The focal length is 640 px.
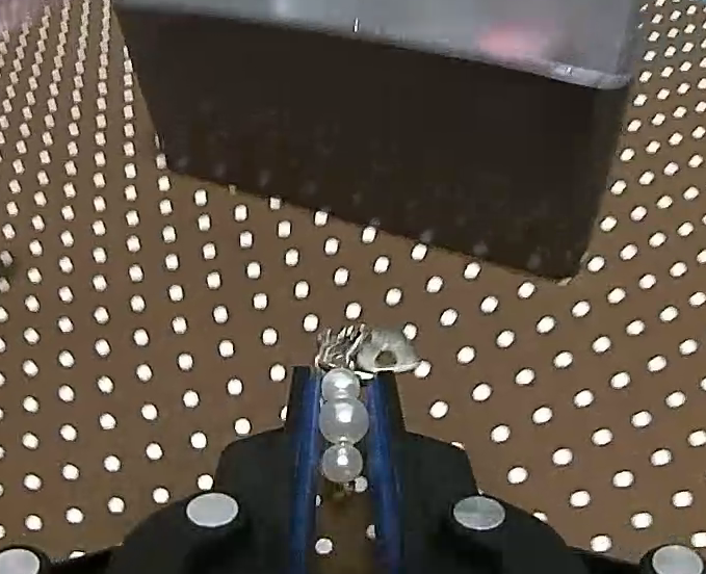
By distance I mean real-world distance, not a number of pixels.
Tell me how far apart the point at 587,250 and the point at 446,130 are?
0.208 ft

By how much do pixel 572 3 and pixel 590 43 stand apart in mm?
17

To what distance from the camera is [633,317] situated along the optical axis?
6.61 inches

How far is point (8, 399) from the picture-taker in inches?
6.43

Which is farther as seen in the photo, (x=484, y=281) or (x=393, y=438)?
(x=484, y=281)

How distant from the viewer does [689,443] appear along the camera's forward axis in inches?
5.68

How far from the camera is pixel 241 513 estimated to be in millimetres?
78

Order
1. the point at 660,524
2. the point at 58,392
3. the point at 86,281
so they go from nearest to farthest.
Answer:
the point at 660,524 → the point at 58,392 → the point at 86,281

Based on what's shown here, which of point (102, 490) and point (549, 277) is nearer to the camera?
point (102, 490)

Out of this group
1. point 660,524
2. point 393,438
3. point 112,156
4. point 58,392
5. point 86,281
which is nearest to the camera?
point 393,438

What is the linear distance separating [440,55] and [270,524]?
10.3cm

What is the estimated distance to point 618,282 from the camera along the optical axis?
17.5 cm

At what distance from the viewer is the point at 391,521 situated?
0.264ft

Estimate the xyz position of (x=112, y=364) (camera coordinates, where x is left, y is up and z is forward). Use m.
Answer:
(0.066, -0.022, 0.170)

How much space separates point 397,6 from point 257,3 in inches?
2.13

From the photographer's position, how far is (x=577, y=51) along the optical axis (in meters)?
0.212

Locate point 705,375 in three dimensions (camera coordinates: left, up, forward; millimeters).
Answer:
(-95, -26, 155)

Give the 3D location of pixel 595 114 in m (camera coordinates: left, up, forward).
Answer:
(-0.053, 0.036, 0.128)

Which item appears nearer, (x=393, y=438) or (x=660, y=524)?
(x=393, y=438)

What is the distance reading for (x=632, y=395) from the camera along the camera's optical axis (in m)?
0.154

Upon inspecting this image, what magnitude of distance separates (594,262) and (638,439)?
5.7 centimetres

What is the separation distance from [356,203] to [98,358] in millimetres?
87

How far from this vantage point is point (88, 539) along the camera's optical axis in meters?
0.140
